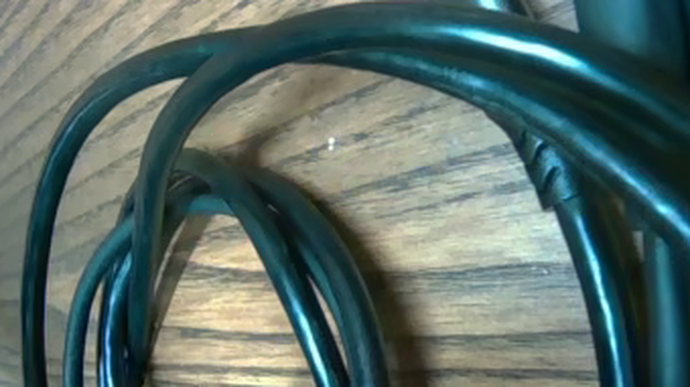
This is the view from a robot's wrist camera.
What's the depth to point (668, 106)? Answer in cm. 6.1 cm.
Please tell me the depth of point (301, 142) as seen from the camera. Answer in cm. That's 10.9 cm.
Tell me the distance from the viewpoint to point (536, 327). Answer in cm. Depth: 8.7 cm.
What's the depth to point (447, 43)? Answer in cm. About 6.9 cm from the camera.
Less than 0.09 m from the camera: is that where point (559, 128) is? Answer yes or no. Yes
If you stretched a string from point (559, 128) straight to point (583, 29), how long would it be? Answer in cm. Somewhere around 1.2 cm.
